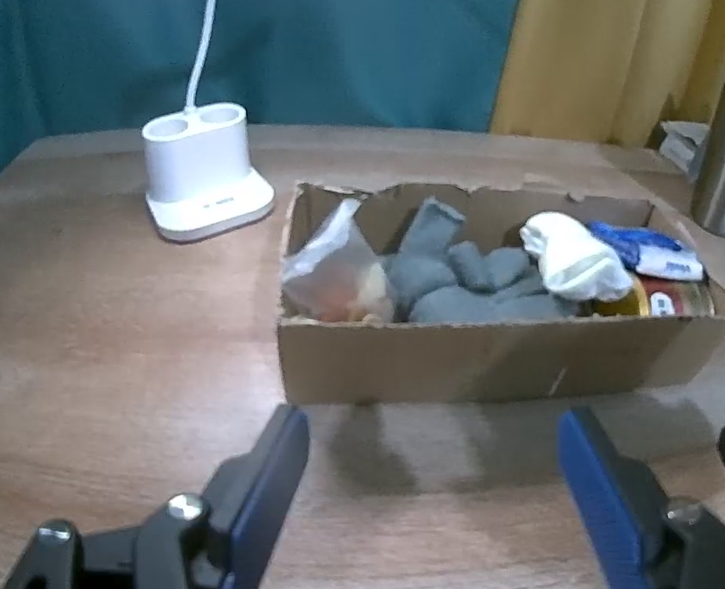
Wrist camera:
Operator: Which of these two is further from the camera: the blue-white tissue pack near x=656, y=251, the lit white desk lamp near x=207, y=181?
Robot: the lit white desk lamp
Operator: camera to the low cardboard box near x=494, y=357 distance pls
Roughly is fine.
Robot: 22 centimetres
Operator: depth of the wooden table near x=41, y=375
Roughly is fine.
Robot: 25 centimetres
